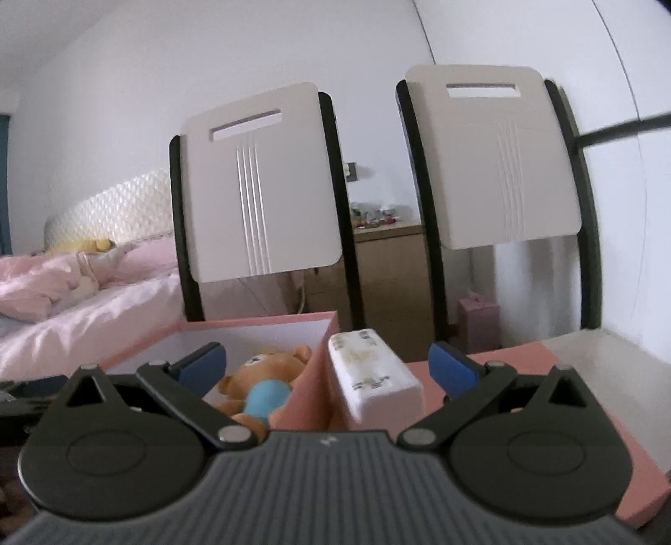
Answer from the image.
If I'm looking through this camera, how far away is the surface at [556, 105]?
16.2 inches, roughly.
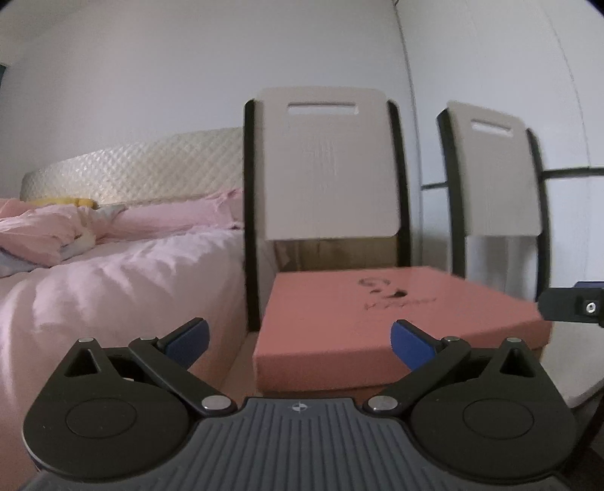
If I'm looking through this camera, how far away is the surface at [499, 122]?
21.6 inches, roughly.
